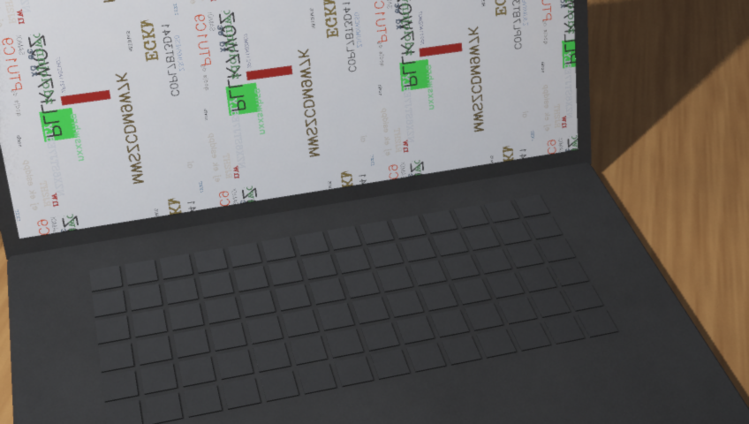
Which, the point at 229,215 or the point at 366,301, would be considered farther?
the point at 229,215

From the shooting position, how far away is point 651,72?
0.78m

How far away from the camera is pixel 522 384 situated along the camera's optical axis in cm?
55.0

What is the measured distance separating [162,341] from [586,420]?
21.6 cm

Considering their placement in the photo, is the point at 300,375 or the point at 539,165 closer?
the point at 300,375

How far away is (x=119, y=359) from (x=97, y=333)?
0.072ft

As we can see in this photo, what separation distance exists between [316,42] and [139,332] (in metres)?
0.19

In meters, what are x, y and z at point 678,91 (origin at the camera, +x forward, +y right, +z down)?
(0.759, 0.210, -0.083)

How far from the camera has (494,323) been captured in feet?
1.90

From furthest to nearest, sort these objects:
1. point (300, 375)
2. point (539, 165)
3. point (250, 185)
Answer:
point (539, 165) → point (250, 185) → point (300, 375)

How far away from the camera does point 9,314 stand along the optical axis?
578mm

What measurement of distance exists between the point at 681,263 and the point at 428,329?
163mm

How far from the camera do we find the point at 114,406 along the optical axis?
532 mm

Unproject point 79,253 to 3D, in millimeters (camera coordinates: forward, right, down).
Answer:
(610, -164, 23)

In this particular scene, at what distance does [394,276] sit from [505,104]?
0.13m

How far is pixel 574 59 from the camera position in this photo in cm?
65.8

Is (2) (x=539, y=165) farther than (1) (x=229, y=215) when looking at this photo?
Yes

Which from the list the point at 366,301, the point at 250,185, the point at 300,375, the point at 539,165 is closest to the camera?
the point at 300,375

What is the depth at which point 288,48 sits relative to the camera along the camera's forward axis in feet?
2.01

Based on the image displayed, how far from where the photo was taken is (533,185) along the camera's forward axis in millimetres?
663

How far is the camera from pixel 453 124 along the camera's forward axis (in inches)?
25.61

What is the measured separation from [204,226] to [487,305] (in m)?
0.17

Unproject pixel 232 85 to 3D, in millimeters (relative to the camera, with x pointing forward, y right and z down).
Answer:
(611, -79, -70)
